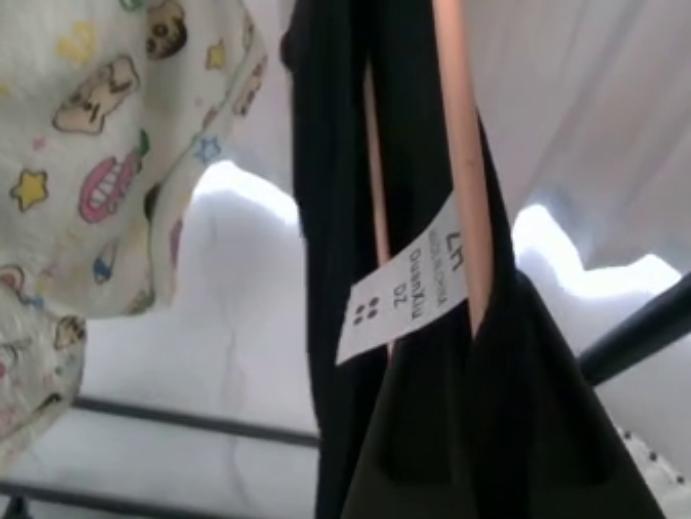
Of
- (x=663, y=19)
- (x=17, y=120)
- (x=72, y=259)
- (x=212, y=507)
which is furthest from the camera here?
(x=212, y=507)

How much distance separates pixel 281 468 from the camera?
3.592 feet

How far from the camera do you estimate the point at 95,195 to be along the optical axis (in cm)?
42.8

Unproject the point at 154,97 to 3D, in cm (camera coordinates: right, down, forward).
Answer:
(-12.2, -10.5, 45.0)

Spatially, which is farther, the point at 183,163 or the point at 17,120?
the point at 183,163

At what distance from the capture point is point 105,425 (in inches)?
43.46

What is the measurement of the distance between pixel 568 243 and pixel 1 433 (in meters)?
1.052

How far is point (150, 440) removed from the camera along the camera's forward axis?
1.100 m

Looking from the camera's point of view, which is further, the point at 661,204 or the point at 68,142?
the point at 661,204

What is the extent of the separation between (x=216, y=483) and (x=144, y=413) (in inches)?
6.52

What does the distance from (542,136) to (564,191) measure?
0.163 m

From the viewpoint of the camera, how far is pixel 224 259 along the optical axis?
121.2 centimetres

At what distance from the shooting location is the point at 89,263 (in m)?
0.454

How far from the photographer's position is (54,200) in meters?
0.395

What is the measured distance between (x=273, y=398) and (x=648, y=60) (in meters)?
0.773

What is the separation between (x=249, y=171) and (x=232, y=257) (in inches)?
6.56

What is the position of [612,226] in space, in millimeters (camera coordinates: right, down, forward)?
(495, -61, 1184)

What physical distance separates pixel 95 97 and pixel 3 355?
162 millimetres

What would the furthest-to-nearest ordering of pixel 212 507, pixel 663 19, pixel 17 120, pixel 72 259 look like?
1. pixel 212 507
2. pixel 663 19
3. pixel 72 259
4. pixel 17 120

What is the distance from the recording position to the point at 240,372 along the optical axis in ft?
3.770

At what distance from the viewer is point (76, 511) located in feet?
3.441

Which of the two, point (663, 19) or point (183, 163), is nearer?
point (183, 163)

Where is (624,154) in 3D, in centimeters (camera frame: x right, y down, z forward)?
(43.0, -16.1, 98.6)
